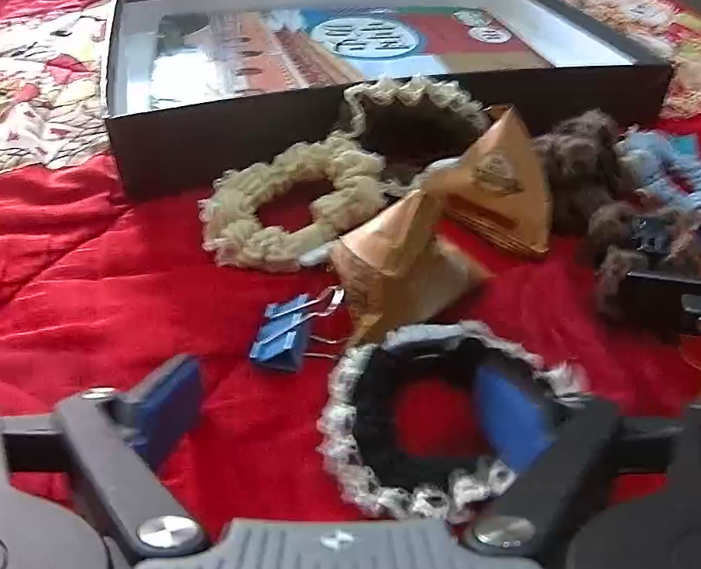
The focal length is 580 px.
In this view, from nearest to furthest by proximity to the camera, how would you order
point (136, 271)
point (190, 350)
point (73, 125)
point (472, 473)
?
1. point (472, 473)
2. point (190, 350)
3. point (136, 271)
4. point (73, 125)

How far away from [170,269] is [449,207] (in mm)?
115

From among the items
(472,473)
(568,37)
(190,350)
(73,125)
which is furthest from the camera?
(568,37)

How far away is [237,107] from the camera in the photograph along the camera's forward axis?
0.226m

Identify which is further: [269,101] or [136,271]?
[269,101]

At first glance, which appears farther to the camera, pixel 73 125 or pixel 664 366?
pixel 73 125

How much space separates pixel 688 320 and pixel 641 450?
0.278 feet

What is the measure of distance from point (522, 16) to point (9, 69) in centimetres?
39.4

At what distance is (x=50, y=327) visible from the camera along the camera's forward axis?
0.599 feet

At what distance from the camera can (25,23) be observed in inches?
15.91

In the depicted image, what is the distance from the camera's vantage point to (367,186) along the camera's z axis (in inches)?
8.60

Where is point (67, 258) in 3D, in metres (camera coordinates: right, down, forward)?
(-0.112, -0.009, 0.209)

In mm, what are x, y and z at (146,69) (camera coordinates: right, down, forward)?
(-125, -130, 319)

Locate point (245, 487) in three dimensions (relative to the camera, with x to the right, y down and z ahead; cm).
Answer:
(-2.8, 5.6, 15.0)

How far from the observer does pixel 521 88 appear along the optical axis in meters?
0.267

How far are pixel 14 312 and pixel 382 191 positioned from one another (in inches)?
5.90

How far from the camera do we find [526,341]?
7.42 inches

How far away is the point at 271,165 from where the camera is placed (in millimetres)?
249

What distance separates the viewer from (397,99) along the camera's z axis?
233mm

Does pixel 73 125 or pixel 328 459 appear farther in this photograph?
pixel 73 125

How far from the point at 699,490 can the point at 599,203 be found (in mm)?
182

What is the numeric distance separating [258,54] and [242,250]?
0.611 feet

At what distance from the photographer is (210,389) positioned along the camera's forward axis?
0.172 m
